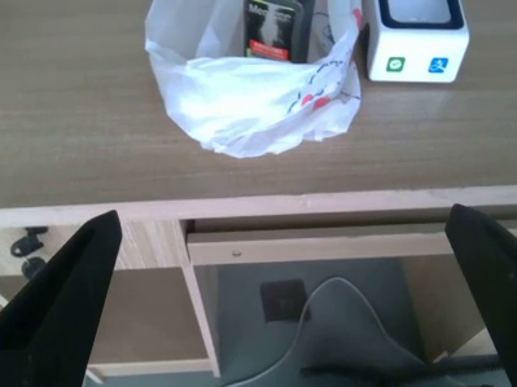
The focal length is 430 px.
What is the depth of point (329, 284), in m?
1.123
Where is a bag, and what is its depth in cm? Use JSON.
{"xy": [255, 105], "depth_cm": 37.0}
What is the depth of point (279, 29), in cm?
41.1
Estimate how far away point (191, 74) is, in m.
0.357
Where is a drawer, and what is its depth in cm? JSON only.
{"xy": [347, 240], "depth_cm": 49.2}
